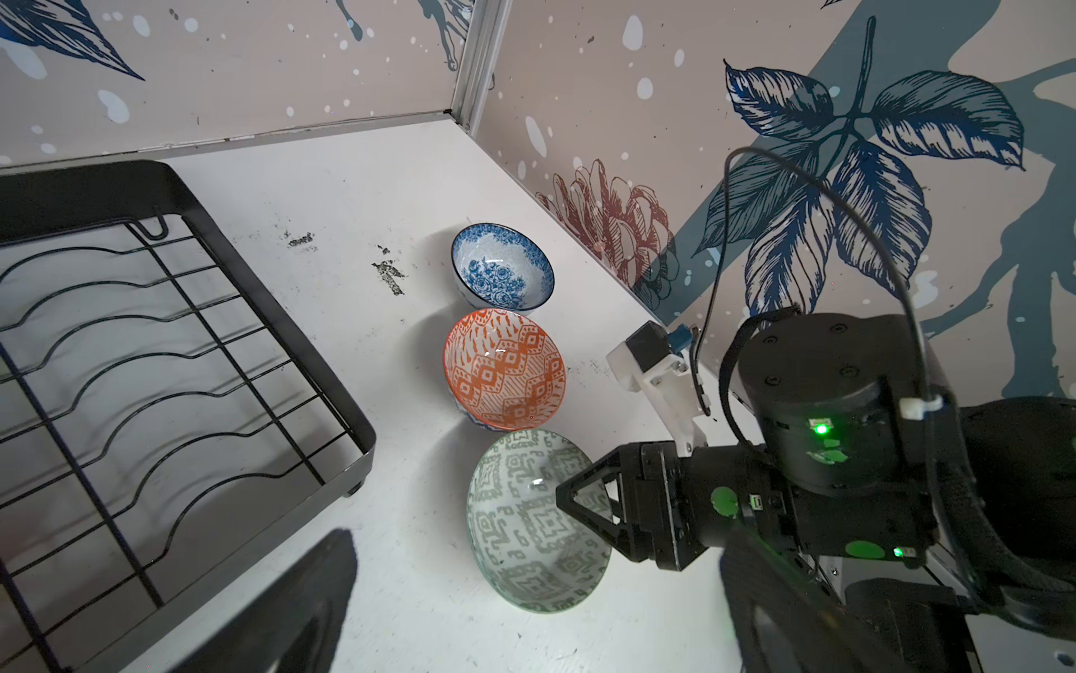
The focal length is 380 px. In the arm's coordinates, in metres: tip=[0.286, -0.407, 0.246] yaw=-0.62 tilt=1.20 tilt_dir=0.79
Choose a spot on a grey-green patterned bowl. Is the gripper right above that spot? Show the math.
Grey-green patterned bowl: at (543, 559)
Spot straight below the gripper: (399, 629)
Error right in the image ~ 0.101 m
Error up in the image ~ 0.044 m
Image right, in the arm's axes = (cos(yaw), sin(yaw)) = (cos(-0.62), sin(-0.62)) = (0.814, -0.581)
Image up, in the arm's axes = (-sin(yaw), cos(yaw)) = (0.581, 0.814)
Move = error right * image right + error up * image up = 0.101 * (0.814, -0.581) + 0.044 * (0.581, 0.814) = (0.108, -0.023) m
New position = tip + move = (0.286, -0.407) + (0.108, -0.023) = (0.394, -0.430) m
Length of the move = sqrt(0.108**2 + (-0.023)**2) = 0.110 m
Lined up (within 0.02 m)? 0.110 >= 0.02, so no
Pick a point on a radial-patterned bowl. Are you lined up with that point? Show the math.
Radial-patterned bowl: at (506, 377)
Spot straight below the gripper: (399, 629)
Error right in the image ~ 0.059 m
Error up in the image ~ 0.192 m
Image right, in the arm's axes = (cos(yaw), sin(yaw)) = (cos(-0.62), sin(-0.62)) = (0.814, -0.581)
Image up, in the arm's axes = (-sin(yaw), cos(yaw)) = (0.581, 0.814)
Move = error right * image right + error up * image up = 0.059 * (0.814, -0.581) + 0.192 * (0.581, 0.814) = (0.160, 0.122) m
New position = tip + move = (0.286, -0.407) + (0.160, 0.122) = (0.446, -0.285) m
Length of the move = sqrt(0.160**2 + 0.122**2) = 0.201 m
Lined up (within 0.02 m)? 0.201 >= 0.02, so no
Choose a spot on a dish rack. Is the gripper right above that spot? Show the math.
Dish rack: at (185, 431)
Spot straight below the gripper: (399, 629)
Error right in the image ~ -0.163 m
Error up in the image ~ 0.092 m
Image right, in the arm's axes = (cos(yaw), sin(yaw)) = (cos(-0.62), sin(-0.62)) = (0.814, -0.581)
Image up, in the arm's axes = (-sin(yaw), cos(yaw)) = (0.581, 0.814)
Move = error right * image right + error up * image up = -0.163 * (0.814, -0.581) + 0.092 * (0.581, 0.814) = (-0.079, 0.170) m
New position = tip + move = (0.286, -0.407) + (-0.079, 0.170) = (0.207, -0.237) m
Length of the move = sqrt((-0.079)**2 + 0.170**2) = 0.187 m
Lined up (within 0.02 m)? 0.187 >= 0.02, so no
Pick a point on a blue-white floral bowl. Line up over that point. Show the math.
Blue-white floral bowl: at (502, 267)
Spot straight below the gripper: (399, 629)
Error right in the image ~ 0.044 m
Error up in the image ~ 0.334 m
Image right, in the arm's axes = (cos(yaw), sin(yaw)) = (cos(-0.62), sin(-0.62)) = (0.814, -0.581)
Image up, in the arm's axes = (-sin(yaw), cos(yaw)) = (0.581, 0.814)
Move = error right * image right + error up * image up = 0.044 * (0.814, -0.581) + 0.334 * (0.581, 0.814) = (0.230, 0.246) m
New position = tip + move = (0.286, -0.407) + (0.230, 0.246) = (0.516, -0.161) m
Length of the move = sqrt(0.230**2 + 0.246**2) = 0.337 m
Lined up before moving (within 0.02 m)? 0.337 >= 0.02, so no
